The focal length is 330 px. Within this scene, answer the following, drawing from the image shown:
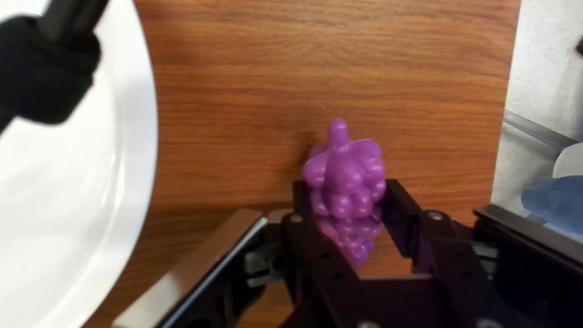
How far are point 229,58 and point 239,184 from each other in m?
0.07

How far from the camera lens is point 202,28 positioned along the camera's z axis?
0.16 m

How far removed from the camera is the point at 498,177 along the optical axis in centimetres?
101.9

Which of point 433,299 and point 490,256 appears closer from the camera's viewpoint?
point 433,299

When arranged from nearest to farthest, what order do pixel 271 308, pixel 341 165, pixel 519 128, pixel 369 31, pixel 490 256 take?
1. pixel 490 256
2. pixel 341 165
3. pixel 369 31
4. pixel 271 308
5. pixel 519 128

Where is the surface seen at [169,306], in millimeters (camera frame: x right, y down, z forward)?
(-31, 36, 84)

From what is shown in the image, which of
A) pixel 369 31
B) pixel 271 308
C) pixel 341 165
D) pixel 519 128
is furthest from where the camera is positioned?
pixel 519 128

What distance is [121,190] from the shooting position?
0.11m

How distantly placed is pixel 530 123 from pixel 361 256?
3.172 feet

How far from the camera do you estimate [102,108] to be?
0.500ft

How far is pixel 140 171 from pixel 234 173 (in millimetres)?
73

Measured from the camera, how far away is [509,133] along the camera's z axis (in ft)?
3.23

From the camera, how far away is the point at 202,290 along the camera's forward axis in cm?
9.0

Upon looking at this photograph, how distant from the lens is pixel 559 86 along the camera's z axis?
1.02 metres

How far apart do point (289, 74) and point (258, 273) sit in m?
0.10

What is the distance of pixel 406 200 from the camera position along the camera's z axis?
14.5 centimetres

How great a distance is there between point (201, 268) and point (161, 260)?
0.10m

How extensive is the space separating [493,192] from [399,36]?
1.04 m

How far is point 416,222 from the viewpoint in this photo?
0.424 feet

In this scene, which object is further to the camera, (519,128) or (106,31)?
(519,128)

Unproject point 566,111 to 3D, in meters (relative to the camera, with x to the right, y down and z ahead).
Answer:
(0.850, -0.168, 1.039)

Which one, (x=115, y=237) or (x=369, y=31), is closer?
(x=115, y=237)

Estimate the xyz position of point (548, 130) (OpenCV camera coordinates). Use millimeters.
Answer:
(687, -95, 900)
